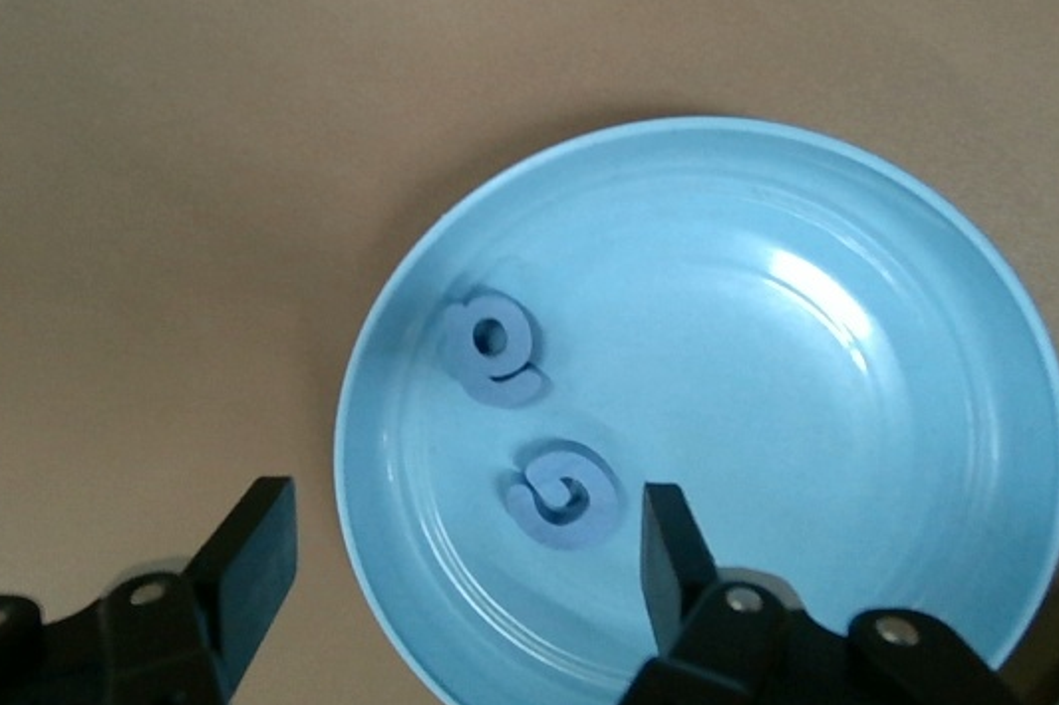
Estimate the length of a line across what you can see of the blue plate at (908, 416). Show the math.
True span ≈ 19.1 cm
Edges: (335, 448), (1057, 367)
Apparent span = √((1057 - 335)² + (448 - 367)²) = 727 px
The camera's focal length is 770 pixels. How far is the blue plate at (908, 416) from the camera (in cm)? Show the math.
Distance = focal length · true span / apparent span = 770 · 19.1 / 727 = 20.2 cm
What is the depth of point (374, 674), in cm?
25.5
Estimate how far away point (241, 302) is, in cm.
23.8
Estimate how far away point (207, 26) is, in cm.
22.6
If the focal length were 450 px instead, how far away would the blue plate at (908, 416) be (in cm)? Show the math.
Distance = focal length · true span / apparent span = 450 · 19.1 / 727 = 11.8 cm
